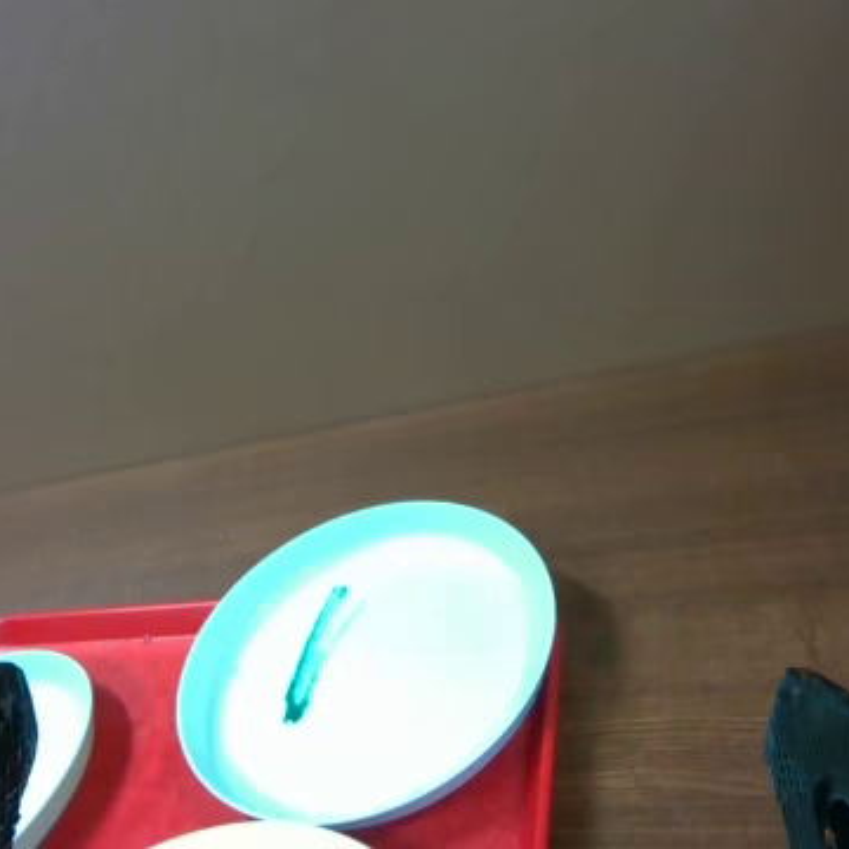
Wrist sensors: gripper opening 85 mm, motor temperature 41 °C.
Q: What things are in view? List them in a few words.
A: Plates or dishes, red tray, wooden surface, plain wall, dark gripper fingers
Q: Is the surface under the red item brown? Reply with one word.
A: Yes
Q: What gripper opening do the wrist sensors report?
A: The gripper opening is reported as 85 mm.
Q: To center the gripper on the point located at (126, 637), go left or right? Tell me briefly.
A: Left.
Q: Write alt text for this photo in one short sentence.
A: A pale plate with a teal streak sits on a red tray on a wooden surface, with other dishes partly in view.
Q: From the fingertips, how far forward (along the gripper axis) is the point located at (126, 637)? A rough figure will do. Tell me briefly.
A: About 12 inches.
